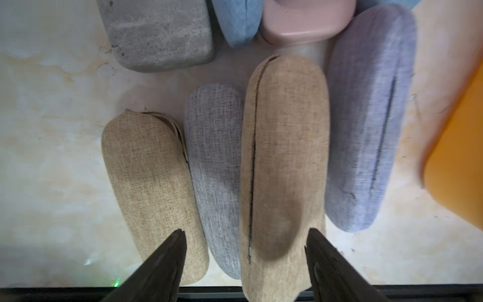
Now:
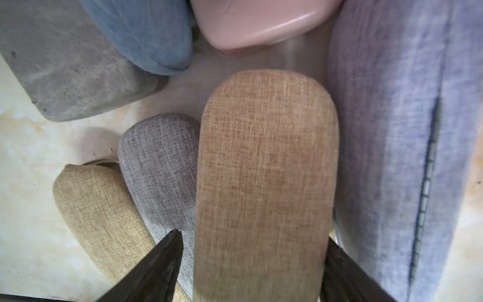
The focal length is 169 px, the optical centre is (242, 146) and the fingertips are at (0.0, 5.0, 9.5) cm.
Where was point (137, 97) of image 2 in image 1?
[200, 60]
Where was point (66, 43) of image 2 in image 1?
[164, 6]
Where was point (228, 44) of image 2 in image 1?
[279, 34]
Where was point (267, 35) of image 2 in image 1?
[303, 35]
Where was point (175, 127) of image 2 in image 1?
[226, 93]
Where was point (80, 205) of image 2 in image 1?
[134, 145]
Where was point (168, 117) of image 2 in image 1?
[224, 84]
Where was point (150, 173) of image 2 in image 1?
[201, 125]
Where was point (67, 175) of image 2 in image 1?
[128, 117]
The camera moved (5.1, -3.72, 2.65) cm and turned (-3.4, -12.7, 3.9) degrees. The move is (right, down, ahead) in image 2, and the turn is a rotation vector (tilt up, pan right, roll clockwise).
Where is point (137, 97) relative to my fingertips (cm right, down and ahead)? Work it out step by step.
In image 1: (200, 60)
Lens distortion: small
With the camera's turn undone = (200, 60) rotated by (3.4, 12.7, -3.9) degrees = (232, 52)
Disparity in x = 232 - 137 = 95 px
Pixels from centre = 232 - 242 = -10 px
Depth = (focal length * move right - pixels from centre * move ahead) / disparity = (169 * 5.1 - (-10) * 2.65) / 95 = (861.9 - (-26.5)) / 95 = 888.4 / 95 = 9.4 cm
Right of the camera = (x - centre x) * depth / focal length = (137 - 242) * 9.4 / 169 = -5.8 cm
Down from the camera = (y - centre y) * depth / focal length = (97 - 146) * 9.4 / 169 = -2.7 cm
Offset = (right, down, depth) - fingertips = (-5.8, -2.7, 9.4) - (0.0, 5.0, 9.5) = (-5.8, -7.7, -0.1) cm
Between the fingers? no
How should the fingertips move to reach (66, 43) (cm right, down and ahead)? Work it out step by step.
In image 1: (164, 6)
Lens distortion: small
With the camera's turn undone = (164, 6) rotated by (3.4, 12.7, -3.9) degrees = (194, 5)
Disparity in x = 194 - 66 = 128 px
Pixels from centre = 194 - 242 = -48 px
Depth = (focal length * move right - pixels from centre * move ahead) / disparity = (169 * 5.1 - (-48) * 2.65) / 128 = (861.9 - (-127.2)) / 128 = 989.1 / 128 = 7.7 cm
Right of the camera ≈ -8.1 cm
Down from the camera ≈ -4.4 cm
Offset = (right, down, depth) - fingertips = (-8.1, -4.4, 7.7) - (0.0, 5.0, 9.5) = (-8.1, -9.4, -1.8) cm
Between the fingers? no
